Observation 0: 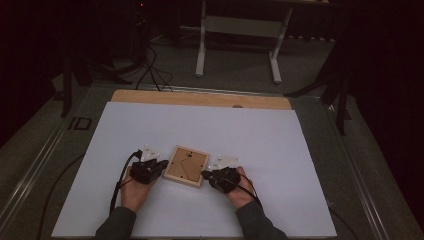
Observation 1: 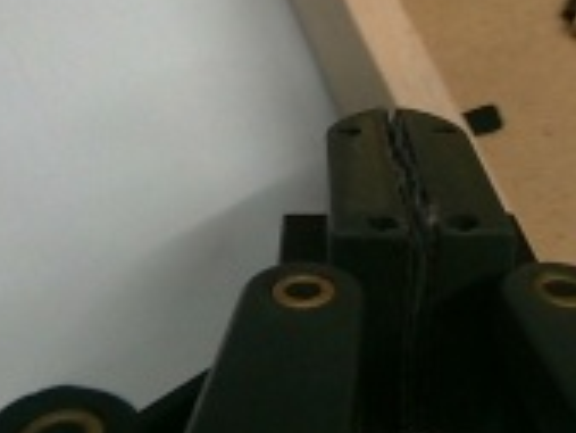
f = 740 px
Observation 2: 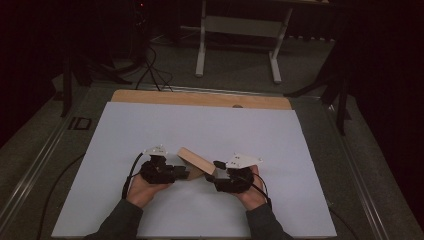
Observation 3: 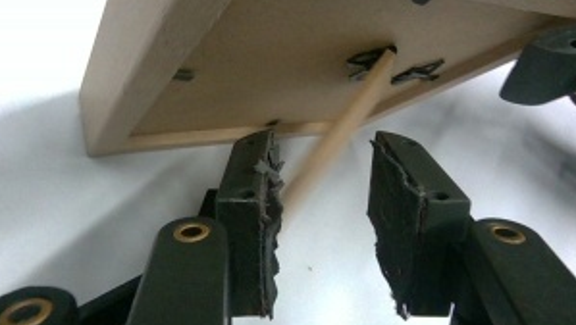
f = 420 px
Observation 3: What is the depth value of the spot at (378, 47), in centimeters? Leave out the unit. 13.8
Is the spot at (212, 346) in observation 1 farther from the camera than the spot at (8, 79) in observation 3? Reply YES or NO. NO
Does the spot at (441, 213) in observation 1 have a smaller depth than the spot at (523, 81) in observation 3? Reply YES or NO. YES
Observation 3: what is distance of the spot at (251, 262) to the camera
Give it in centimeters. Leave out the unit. 7.7
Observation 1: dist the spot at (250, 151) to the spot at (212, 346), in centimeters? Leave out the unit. 3.7
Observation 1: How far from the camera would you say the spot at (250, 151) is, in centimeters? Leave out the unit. 13.9
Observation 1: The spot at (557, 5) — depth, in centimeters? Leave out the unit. 12.4
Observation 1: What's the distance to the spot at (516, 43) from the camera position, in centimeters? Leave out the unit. 11.8
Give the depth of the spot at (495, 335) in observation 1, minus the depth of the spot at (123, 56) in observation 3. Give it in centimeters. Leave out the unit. -3.1
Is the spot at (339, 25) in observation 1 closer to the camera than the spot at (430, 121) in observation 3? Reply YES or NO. YES
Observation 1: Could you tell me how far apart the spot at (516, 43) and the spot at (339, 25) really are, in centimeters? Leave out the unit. 3.0
